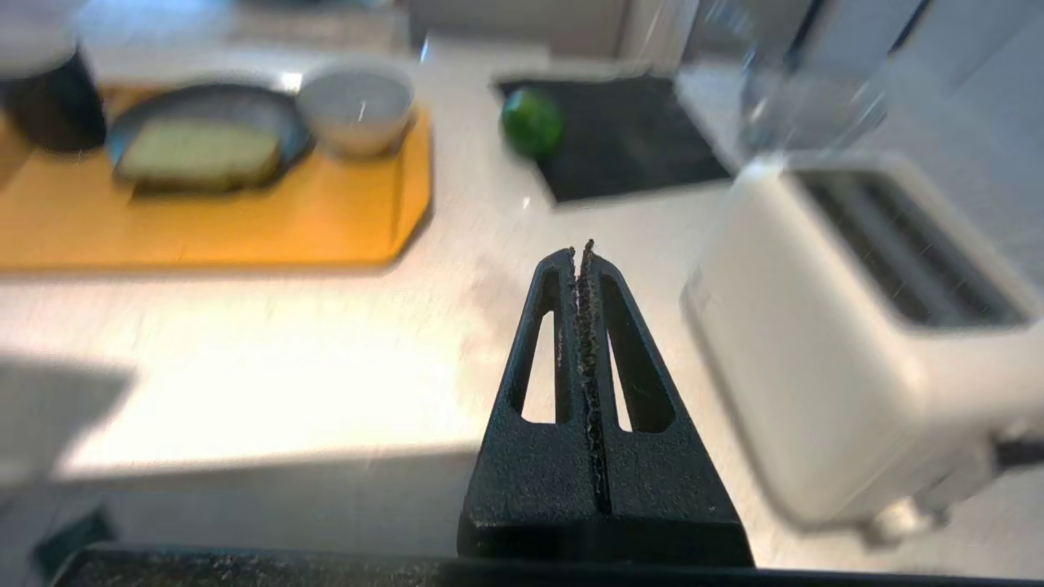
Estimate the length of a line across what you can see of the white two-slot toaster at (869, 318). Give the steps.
Actual size ≈ 24.2 cm
Opposite edges: (796, 154), (951, 503)
Size in the image = √((951 - 796)² + (503 - 154)²) = 382 px
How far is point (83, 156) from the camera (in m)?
0.524
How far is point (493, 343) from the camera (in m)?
0.435
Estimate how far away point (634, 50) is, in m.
2.020
